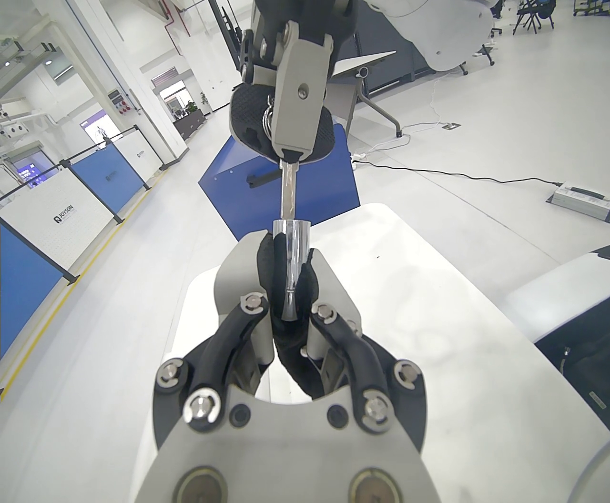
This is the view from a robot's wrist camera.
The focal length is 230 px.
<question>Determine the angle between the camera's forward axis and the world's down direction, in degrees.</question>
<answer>52 degrees.</answer>
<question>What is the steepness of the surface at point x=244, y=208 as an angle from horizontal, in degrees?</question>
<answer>88 degrees.</answer>
